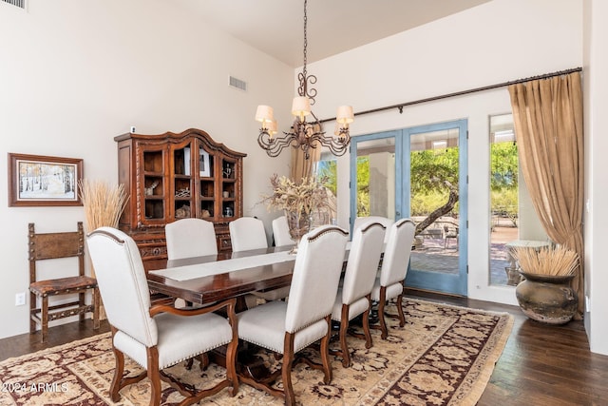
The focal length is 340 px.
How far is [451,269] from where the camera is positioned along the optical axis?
4.61 metres

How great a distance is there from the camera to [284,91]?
240 inches

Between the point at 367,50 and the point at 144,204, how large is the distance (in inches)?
157

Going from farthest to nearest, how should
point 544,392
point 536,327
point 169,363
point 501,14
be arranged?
point 501,14, point 536,327, point 544,392, point 169,363

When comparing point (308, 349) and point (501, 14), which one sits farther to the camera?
point (501, 14)

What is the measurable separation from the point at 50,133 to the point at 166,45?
5.87 ft

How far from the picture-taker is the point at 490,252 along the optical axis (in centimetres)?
432

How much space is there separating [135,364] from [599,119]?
160 inches

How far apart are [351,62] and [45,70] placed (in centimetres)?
410

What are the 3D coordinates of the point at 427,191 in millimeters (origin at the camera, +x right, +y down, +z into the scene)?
(1717, -159, 4809)

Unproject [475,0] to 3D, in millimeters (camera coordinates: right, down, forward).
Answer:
(2110, -2490, 4238)

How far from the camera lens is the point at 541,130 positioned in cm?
376

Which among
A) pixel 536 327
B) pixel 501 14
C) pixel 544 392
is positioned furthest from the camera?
pixel 501 14

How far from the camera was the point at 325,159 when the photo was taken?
5949 millimetres

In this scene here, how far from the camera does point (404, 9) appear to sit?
4.43 m

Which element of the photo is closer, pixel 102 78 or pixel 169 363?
pixel 169 363

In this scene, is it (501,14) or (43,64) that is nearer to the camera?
(43,64)

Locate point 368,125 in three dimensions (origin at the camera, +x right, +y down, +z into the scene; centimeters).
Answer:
(99, -121, 534)

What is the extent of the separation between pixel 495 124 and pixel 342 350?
11.3 feet

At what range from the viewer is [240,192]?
4.77 m

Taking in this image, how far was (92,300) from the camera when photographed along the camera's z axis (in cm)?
357

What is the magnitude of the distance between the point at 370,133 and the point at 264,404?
4.20m

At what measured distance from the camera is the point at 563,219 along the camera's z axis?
3.66m
